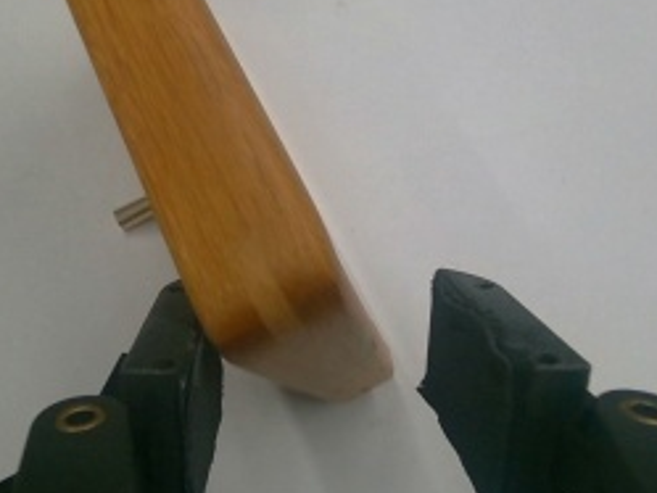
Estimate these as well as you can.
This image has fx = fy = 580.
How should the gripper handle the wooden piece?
Line the jaws up on both sides of the wood and close them gently so the smooth finish isn't scratched.
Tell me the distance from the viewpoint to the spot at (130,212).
It's 0.201 meters away.
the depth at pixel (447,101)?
Maybe 0.266 meters.
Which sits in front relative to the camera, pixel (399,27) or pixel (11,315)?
Pixel (11,315), I think.
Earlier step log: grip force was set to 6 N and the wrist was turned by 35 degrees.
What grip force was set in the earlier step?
The grip force was set to 6 N.
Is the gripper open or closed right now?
The gripper is open, with a clear gap between its two jaws.
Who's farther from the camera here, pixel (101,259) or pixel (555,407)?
Pixel (101,259), it's more distant.
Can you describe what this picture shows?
A long piece of brown wood with a rounded end lies on a plain pale surface, with a small ridged stub beside it and two dark gripper jaws reaching in from the bottom.
